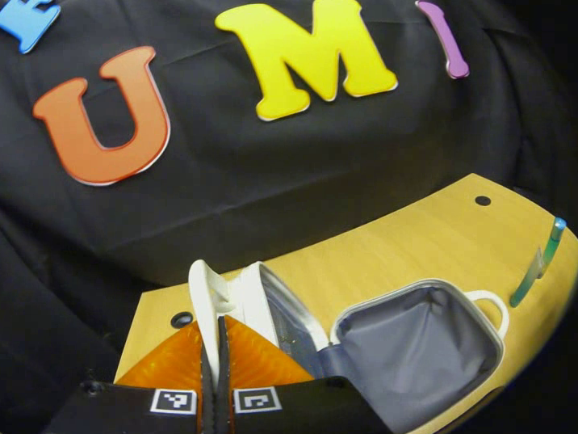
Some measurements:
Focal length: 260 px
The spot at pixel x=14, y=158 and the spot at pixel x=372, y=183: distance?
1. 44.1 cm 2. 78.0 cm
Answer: 2
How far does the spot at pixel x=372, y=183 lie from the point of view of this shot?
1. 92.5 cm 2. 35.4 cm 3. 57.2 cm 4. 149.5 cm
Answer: 3
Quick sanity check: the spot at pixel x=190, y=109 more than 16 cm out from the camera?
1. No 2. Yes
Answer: 2
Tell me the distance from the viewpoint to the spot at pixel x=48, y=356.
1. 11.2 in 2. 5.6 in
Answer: 1
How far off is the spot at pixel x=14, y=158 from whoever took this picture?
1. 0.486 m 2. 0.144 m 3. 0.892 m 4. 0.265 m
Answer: 4
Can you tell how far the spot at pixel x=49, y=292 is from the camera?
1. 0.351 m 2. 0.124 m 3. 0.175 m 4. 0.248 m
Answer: 1
